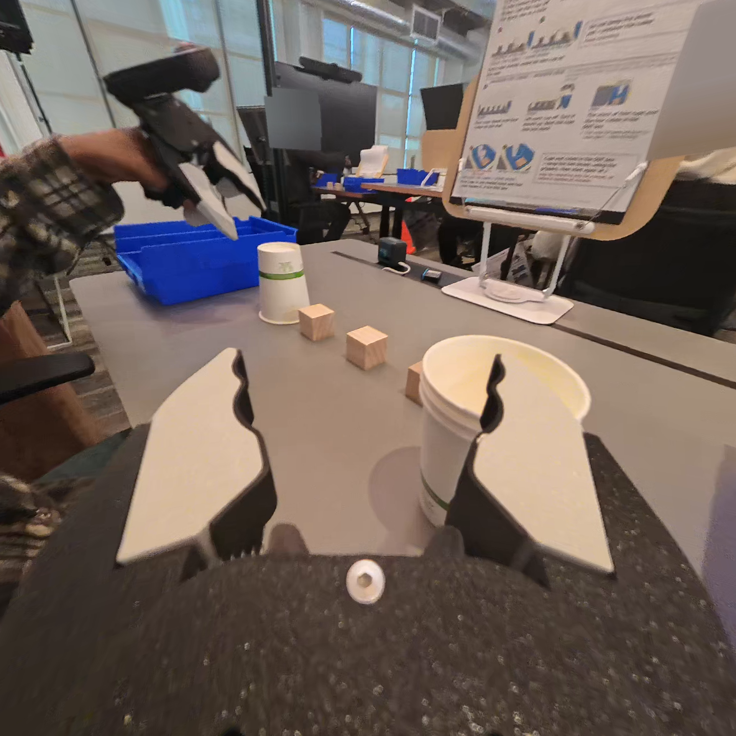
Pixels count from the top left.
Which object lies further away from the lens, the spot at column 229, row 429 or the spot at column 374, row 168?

The spot at column 374, row 168.

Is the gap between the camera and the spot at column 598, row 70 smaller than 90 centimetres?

Yes.

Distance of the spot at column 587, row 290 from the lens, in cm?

~122.2 centimetres.

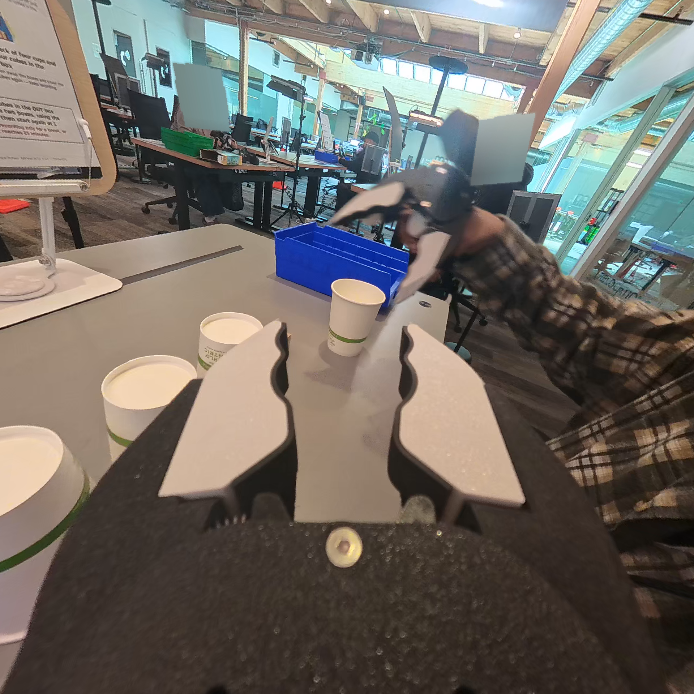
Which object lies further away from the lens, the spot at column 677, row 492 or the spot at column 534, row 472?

The spot at column 677, row 492.

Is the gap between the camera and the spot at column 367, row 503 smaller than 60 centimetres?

Yes.

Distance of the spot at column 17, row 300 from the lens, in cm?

~42.3 centimetres.

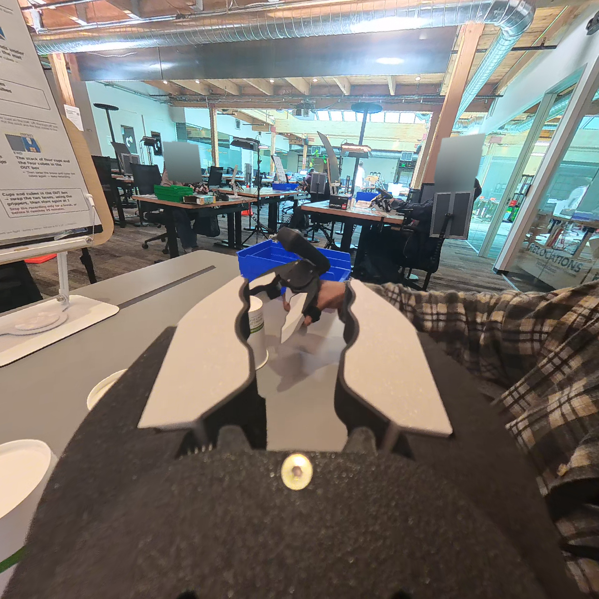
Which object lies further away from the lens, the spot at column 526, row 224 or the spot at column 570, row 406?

The spot at column 526, row 224.

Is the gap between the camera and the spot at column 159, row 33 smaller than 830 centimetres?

Yes.

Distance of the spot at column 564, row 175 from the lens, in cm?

~283.5 centimetres.

